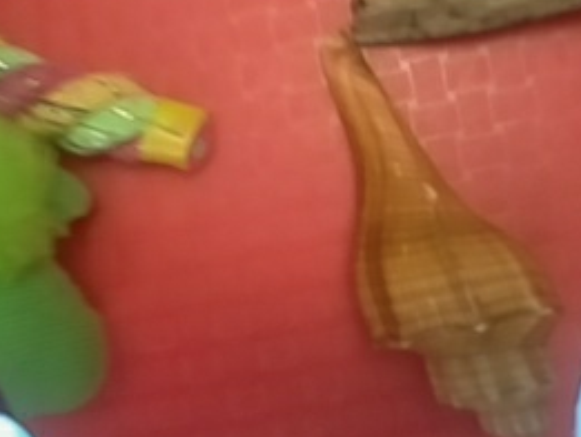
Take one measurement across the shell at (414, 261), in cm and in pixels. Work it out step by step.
Physical size ~ 2.7 cm
Opposite edges: (360, 305), (475, 213)
Apparent size = sqrt((475 - 360)**2 + (305 - 213)**2) = 147 px
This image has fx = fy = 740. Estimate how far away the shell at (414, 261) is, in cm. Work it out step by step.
Distance = focal length * physical size / apparent size = 740 * 2.7 / 147 = 13.6 cm
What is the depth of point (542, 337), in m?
0.128
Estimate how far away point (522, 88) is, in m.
0.152
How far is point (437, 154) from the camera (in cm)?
15.2
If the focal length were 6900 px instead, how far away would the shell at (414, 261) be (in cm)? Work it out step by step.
Distance = focal length * physical size / apparent size = 6900 * 2.7 / 147 = 126.7 cm
